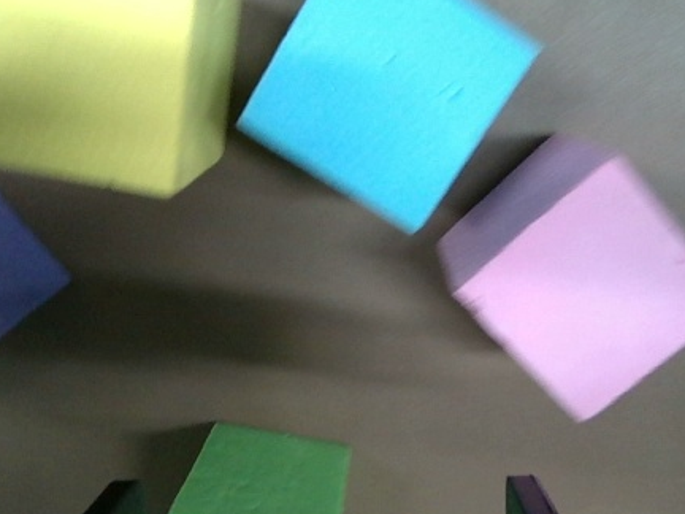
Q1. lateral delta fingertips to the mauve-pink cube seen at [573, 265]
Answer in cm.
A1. right by 7.2 cm

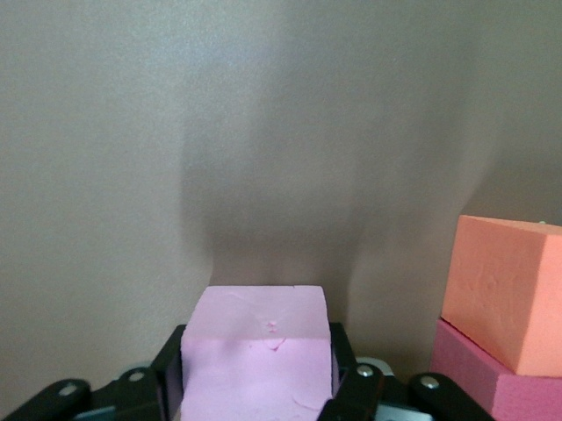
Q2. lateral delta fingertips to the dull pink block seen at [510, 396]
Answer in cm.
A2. right by 10.7 cm

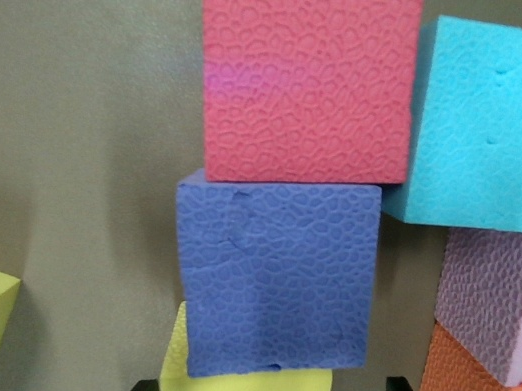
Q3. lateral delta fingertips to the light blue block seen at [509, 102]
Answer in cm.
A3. right by 7.1 cm

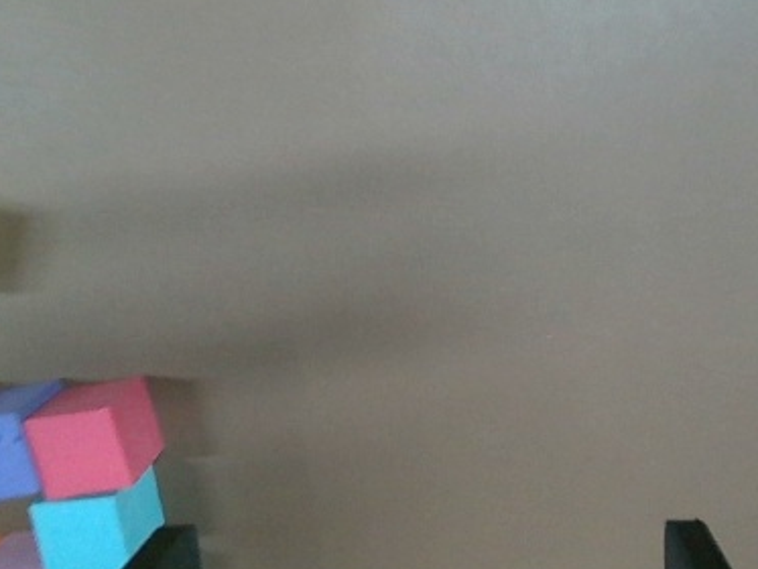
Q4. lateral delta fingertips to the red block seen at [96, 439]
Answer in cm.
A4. left by 24.1 cm

